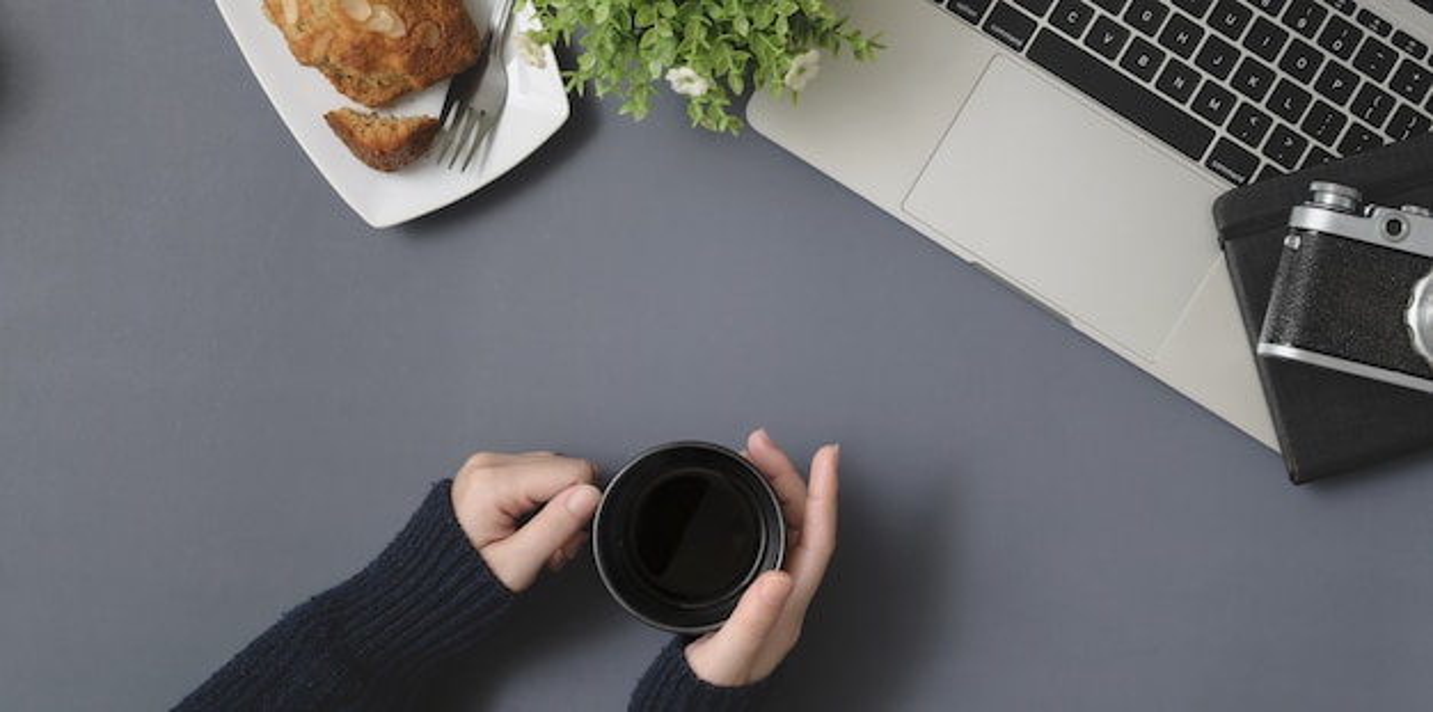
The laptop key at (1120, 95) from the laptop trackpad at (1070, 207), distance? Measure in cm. 5.5 cm
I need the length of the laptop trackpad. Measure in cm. 13.2 cm
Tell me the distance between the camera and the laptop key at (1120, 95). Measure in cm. 90.2 cm
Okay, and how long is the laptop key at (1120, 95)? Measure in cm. 9.1 cm
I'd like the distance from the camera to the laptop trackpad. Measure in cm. 90.5 cm
